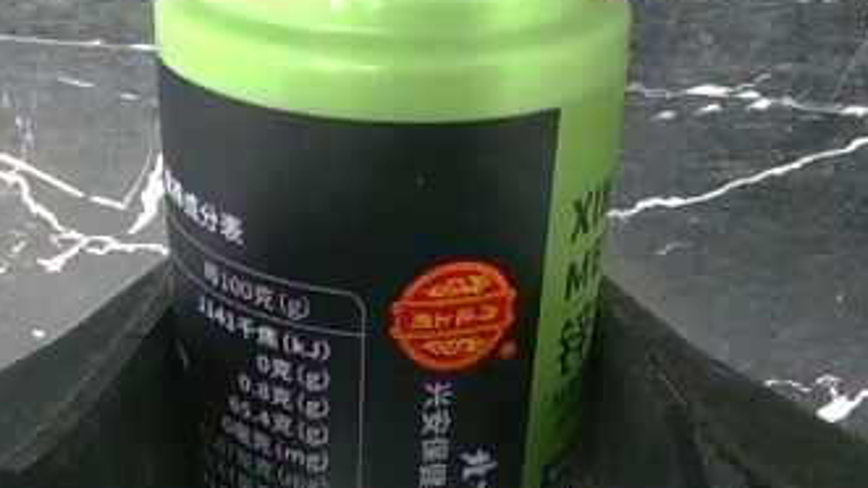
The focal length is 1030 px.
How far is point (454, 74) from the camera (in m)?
0.087
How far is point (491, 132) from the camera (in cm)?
9.0
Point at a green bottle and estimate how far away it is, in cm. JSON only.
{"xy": [394, 30], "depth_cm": 8.7}
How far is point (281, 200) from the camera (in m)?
0.093
